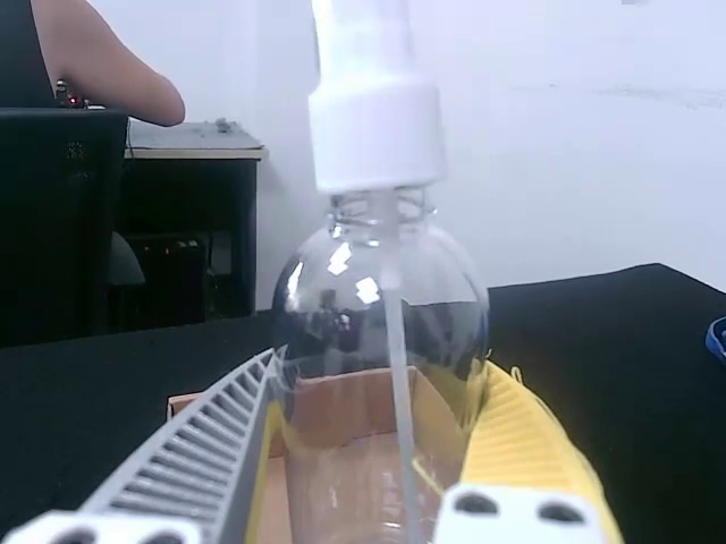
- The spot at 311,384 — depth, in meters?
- I'd say 0.11 meters.
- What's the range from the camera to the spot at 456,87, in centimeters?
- Somewhere near 106 centimeters.
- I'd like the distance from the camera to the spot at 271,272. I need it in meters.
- 1.87 meters, roughly.
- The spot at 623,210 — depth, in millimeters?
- It's 796 millimeters away.
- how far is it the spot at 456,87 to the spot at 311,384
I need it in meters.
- The distance is about 1.06 meters.
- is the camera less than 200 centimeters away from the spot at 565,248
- yes
